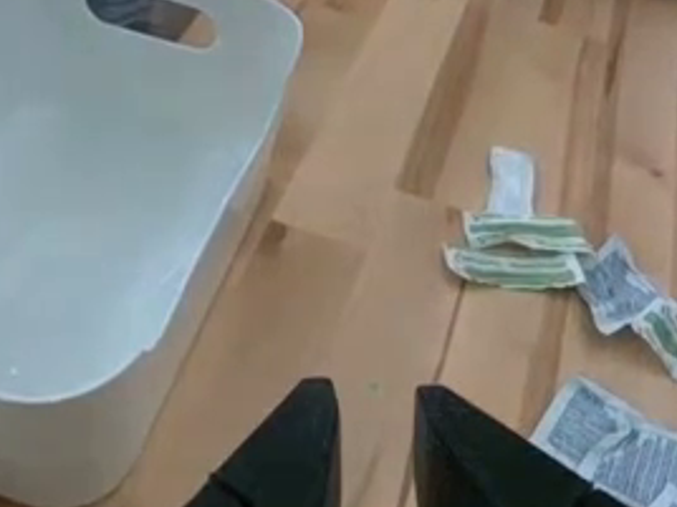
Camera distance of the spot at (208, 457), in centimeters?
31 centimeters
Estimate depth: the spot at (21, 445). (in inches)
9 inches
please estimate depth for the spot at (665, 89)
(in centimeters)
55 centimeters
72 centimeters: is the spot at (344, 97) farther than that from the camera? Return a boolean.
false
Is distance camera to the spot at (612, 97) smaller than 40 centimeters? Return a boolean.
false
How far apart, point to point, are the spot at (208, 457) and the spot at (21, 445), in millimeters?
88 millimeters
